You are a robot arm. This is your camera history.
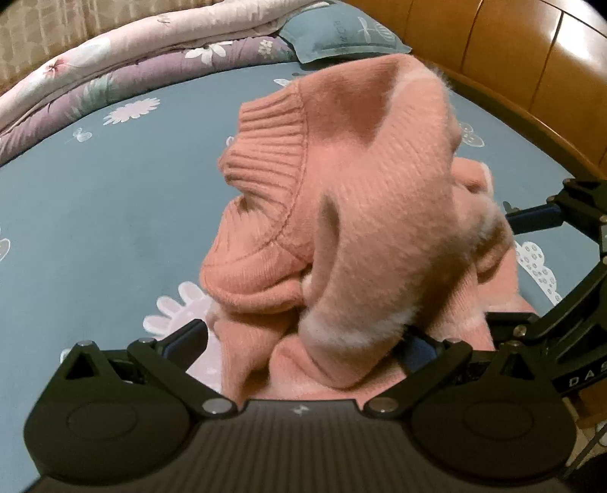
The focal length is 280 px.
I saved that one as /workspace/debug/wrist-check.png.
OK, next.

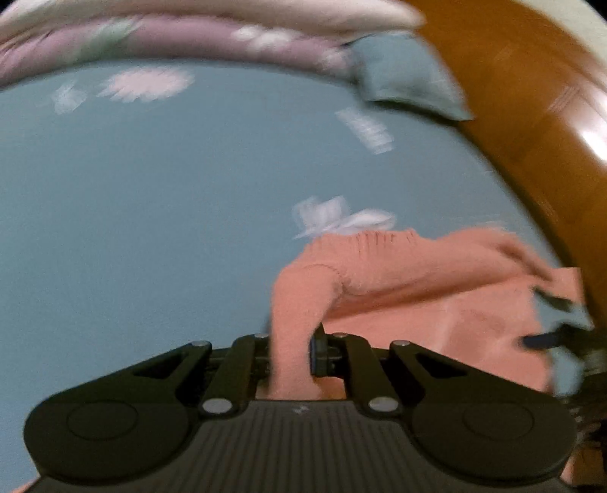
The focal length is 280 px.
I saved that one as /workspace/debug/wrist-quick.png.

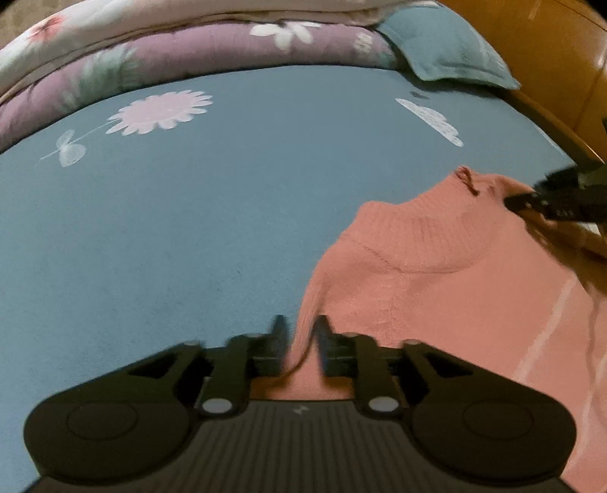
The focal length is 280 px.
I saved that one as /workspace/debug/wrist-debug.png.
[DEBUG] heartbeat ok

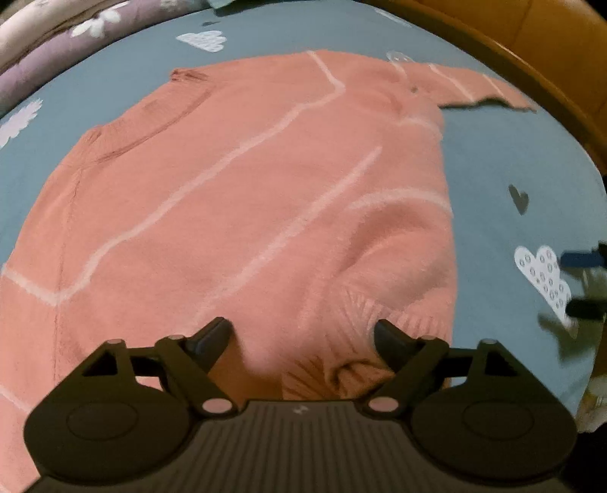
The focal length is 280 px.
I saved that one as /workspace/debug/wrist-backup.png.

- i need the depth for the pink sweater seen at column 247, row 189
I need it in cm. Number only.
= 20.9
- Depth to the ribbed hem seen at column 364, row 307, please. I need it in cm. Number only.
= 12.7
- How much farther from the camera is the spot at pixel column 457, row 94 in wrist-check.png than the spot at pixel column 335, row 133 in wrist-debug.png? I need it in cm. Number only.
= 37.5
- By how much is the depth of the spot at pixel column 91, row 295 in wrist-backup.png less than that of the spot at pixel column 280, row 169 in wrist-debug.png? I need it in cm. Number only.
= 8.3
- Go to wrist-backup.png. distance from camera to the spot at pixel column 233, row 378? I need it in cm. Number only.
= 14.3
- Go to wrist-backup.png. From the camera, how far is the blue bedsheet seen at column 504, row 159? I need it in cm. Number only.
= 27.5
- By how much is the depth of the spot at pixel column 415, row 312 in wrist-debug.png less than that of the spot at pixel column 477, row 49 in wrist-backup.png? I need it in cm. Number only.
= 27.2
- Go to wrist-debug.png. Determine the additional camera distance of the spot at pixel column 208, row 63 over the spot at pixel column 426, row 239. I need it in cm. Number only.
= 20.7
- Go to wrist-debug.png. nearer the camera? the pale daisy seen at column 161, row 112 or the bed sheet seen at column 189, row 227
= bed sheet
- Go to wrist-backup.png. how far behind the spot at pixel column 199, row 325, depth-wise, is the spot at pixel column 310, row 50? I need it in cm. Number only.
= 18.2
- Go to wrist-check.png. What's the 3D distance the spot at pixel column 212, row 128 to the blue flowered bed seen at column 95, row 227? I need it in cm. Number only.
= 26.7
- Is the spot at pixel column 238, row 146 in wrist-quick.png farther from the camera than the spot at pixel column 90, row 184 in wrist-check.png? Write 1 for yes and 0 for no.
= 0
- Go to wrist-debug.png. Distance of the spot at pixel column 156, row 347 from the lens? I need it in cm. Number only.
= 14.1
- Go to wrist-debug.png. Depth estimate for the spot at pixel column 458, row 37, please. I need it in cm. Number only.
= 42.4
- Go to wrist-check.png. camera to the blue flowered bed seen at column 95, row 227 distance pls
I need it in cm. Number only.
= 29.8
